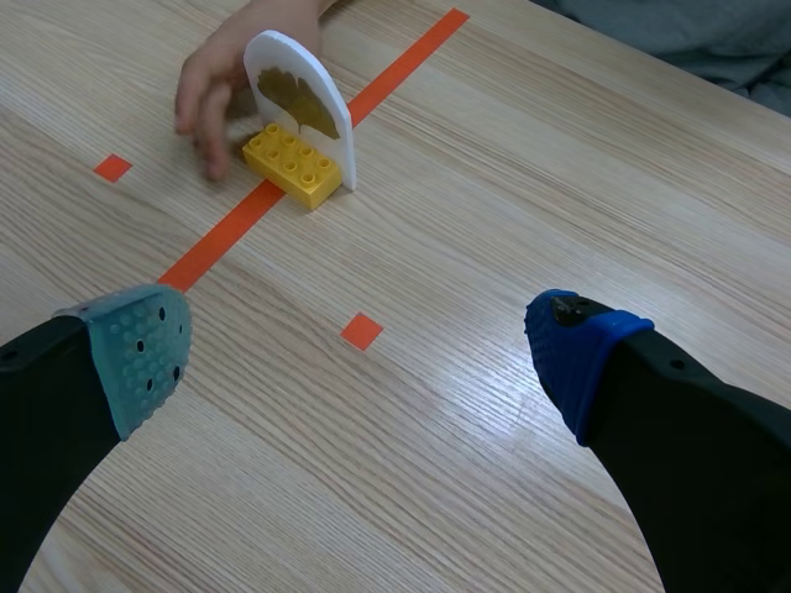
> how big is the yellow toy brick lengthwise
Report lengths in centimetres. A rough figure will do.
7
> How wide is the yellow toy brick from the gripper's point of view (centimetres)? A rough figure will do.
4
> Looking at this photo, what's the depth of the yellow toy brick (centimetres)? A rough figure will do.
33
